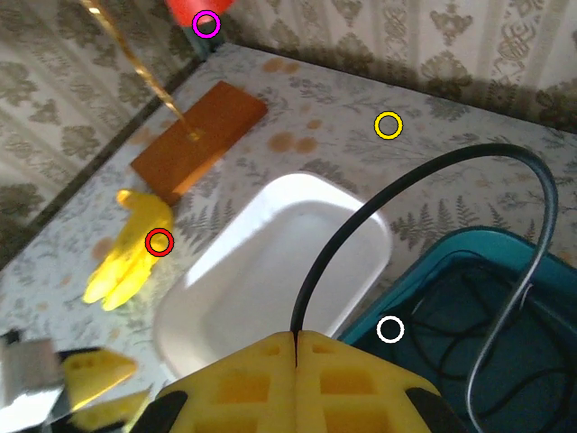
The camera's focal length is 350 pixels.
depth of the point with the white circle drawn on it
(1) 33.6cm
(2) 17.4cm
1
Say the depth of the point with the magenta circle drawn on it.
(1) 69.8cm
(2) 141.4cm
1
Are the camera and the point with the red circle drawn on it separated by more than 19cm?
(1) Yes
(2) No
1
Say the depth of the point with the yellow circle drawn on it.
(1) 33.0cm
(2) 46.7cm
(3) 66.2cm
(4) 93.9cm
2
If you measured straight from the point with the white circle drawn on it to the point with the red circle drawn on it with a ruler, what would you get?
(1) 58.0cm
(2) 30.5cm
2
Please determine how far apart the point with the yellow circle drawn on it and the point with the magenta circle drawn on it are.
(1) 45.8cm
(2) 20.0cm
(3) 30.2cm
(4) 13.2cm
1
